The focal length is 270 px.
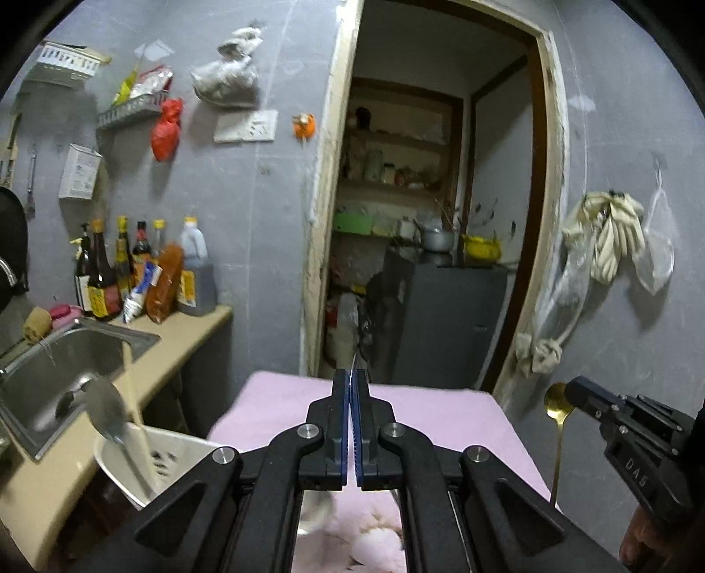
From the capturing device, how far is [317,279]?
0.725 m

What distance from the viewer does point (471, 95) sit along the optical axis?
54.78 inches

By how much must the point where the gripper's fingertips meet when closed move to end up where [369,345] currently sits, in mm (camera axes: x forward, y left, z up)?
(1680, -139, -223)

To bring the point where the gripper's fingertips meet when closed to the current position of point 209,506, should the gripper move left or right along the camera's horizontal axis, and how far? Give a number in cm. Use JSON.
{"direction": "left", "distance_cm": 3.1}

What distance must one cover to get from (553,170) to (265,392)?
1014mm

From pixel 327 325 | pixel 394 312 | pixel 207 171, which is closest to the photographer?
pixel 207 171

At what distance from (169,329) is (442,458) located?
0.666m

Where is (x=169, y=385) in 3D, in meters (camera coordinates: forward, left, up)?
(0.661, 0.537, -0.235)

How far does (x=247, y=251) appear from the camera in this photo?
684 mm

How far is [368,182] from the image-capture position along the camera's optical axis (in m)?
1.824

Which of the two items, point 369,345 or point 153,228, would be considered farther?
point 369,345

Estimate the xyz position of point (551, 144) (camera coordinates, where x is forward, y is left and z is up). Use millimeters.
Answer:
(586, -673, 538)

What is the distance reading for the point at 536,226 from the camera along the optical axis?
723mm

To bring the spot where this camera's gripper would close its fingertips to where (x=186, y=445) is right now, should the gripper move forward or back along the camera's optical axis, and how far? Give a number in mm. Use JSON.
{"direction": "forward", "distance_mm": 40}

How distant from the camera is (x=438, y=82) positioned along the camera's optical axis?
1.440 m

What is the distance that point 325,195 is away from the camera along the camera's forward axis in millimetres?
657

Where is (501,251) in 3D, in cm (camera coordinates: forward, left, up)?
(122.8, -79.5, 28.6)

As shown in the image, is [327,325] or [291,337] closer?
[291,337]

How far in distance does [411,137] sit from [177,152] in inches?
64.38

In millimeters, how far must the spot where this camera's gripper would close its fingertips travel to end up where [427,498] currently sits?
85

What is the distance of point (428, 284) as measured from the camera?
1.087m

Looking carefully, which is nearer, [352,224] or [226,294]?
[226,294]

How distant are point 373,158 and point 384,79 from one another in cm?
67.7

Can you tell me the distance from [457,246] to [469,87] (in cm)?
135.9

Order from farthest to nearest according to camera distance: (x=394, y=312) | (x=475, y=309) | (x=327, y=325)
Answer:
(x=327, y=325) > (x=394, y=312) > (x=475, y=309)

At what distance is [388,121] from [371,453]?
7.191ft

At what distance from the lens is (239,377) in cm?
81.4
